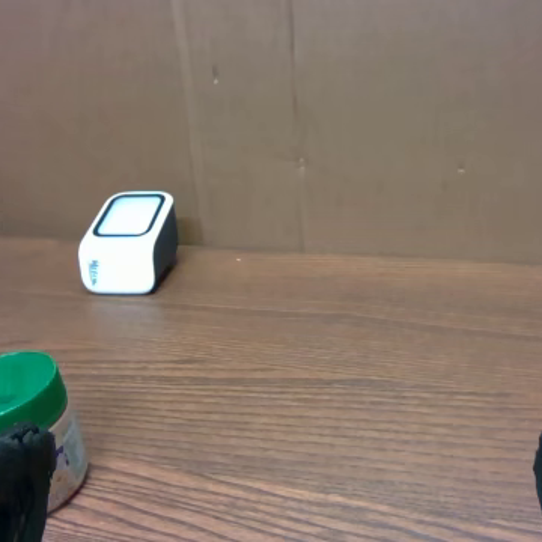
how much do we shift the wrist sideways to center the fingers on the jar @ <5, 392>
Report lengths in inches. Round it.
7 left
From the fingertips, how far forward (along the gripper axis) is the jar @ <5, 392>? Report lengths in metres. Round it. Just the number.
0.15
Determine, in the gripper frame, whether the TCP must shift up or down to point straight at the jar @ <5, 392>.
down
